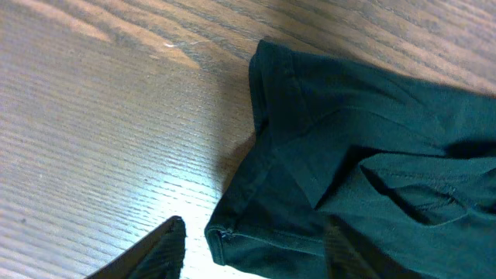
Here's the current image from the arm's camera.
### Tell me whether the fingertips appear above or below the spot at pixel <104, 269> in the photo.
above

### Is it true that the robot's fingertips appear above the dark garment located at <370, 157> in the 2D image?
no

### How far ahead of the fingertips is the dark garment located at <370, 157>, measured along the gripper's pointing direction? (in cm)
7.6 centimetres

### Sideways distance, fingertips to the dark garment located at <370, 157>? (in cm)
8.2 centimetres to the right

